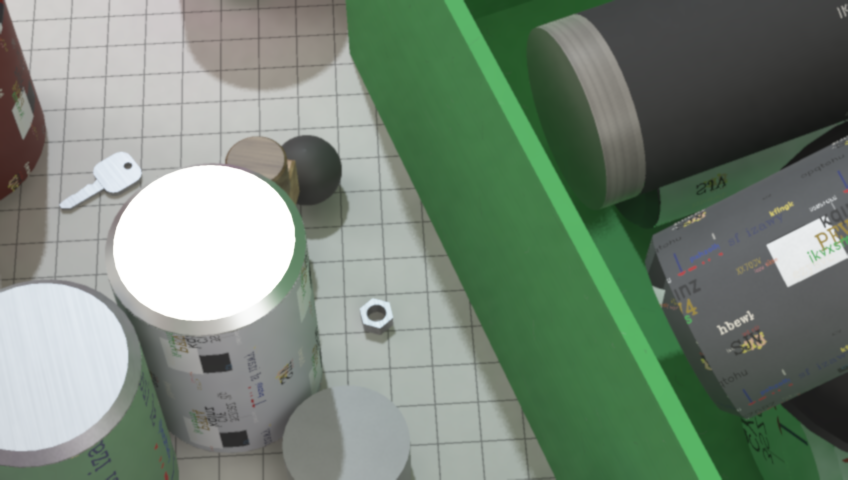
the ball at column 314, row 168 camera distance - 29.1 inches
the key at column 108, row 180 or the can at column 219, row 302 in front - the can
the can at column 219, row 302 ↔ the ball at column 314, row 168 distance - 5.5 inches
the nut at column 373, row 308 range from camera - 28.8 inches
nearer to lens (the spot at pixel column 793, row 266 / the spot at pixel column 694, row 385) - the spot at pixel column 793, row 266
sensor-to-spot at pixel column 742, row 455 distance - 27.4 inches
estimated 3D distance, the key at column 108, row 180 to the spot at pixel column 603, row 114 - 10.7 inches
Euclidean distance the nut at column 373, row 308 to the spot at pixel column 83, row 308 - 6.2 inches
